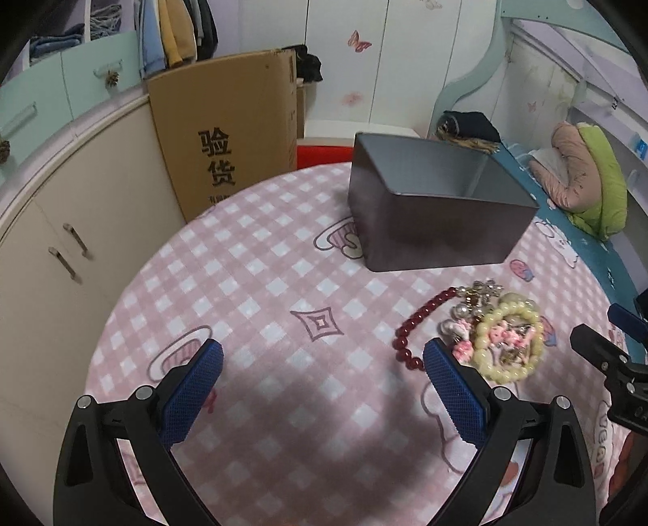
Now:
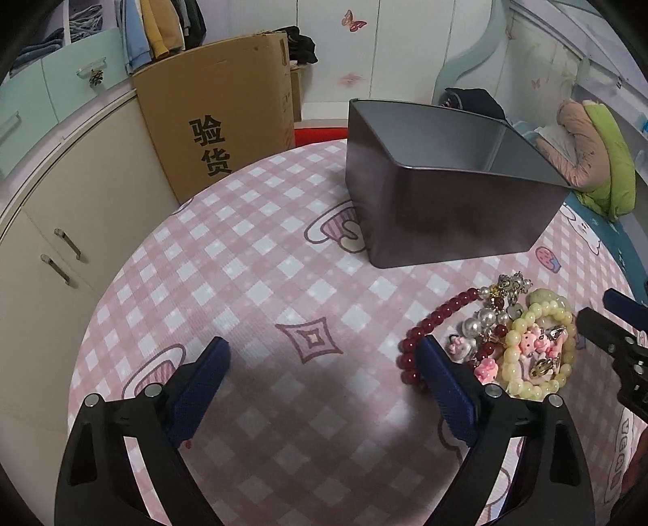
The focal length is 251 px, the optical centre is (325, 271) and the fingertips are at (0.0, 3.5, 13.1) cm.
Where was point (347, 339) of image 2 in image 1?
[347, 324]
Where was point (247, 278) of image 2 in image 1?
[266, 275]
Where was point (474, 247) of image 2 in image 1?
[454, 258]
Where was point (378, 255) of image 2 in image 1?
[373, 261]
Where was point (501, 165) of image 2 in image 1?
[480, 191]
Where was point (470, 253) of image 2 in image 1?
[450, 262]
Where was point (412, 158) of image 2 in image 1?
[404, 185]
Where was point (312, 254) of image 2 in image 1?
[320, 258]
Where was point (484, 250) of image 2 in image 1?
[462, 260]
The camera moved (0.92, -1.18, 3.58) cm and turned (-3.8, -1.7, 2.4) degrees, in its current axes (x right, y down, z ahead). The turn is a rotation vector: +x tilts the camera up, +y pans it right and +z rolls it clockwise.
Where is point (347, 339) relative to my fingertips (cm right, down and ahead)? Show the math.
Same point in image 1: (347, 324)
Lens distortion: small
Without the rotation = (347, 324) rotated by (3.8, 1.7, -2.4) degrees = (356, 306)
Shift in y = 306 - 339 = -33 px
Pixels from centre = 306 - 271 = 35 px
Depth = (focal length * move down - pixels from centre * move ahead) / shift = (251 * (-1.18) - 35 * 3.58) / (-33) = (-296.18 - 125.3) / (-33) = -421.48 / (-33) = 12.8 cm
Right of the camera = (x - centre x) * depth / focal length = (347 - 325) * 12.8 / 251 = 1.1 cm
Down from the camera = (y - centre y) * depth / focal length = (339 - 271) * 12.8 / 251 = 3.5 cm
Offset = (right, down, depth) - fingertips = (1.1, 3.5, 12.8) - (0.0, 3.5, 13.1) = (1.1, 0.0, -0.3) cm
If I closed now, would that point be between the fingertips? yes
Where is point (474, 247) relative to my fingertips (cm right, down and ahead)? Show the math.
Same point in image 1: (454, 258)
Lens distortion: too large to triangulate
Estimated depth: about 14.1 cm
Right of the camera: about 9.6 cm
Down from the camera: about -1.6 cm
Offset = (right, down, depth) - fingertips = (9.6, -1.6, 14.1) - (0.0, 3.5, 13.1) = (9.6, -5.1, 1.0) cm
If I closed now, would that point be between the fingertips? no
